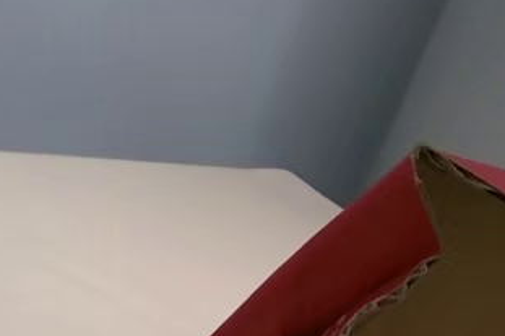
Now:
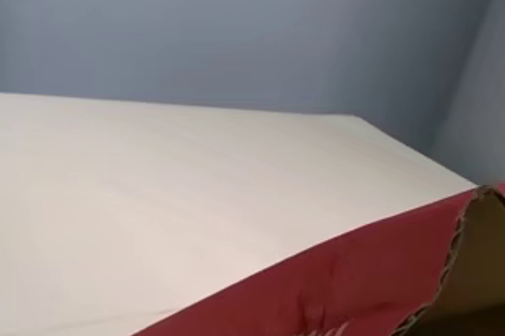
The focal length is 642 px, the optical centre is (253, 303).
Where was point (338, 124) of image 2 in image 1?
[271, 179]
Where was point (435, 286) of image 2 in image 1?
on the gripper
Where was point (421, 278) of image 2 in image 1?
on the gripper
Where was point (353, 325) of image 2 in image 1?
on the gripper
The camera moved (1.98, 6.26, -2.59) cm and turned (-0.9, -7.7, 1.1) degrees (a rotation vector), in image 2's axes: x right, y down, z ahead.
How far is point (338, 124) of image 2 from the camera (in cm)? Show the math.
Same point in image 1: (271, 179)
Lens distortion: small
Corrected for the turn = (271, 179) rotated by (0.9, 7.7, -1.1) degrees = (356, 166)
Shift in y = 166 - 124 = 42 px
Pixels from centre = 166 - 303 = -137 px
Depth = (focal length × move down - pixels from centre × move ahead) / shift = (642 × 6.26 - (-137) × (-2.59)) / 42 = (4018.92 - 354.83) / 42 = 3664.09 / 42 = 87.2 cm
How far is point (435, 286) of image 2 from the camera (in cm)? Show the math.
Same point in image 1: it moves with the camera, so can't triangulate
Depth ≈ 8.0 cm
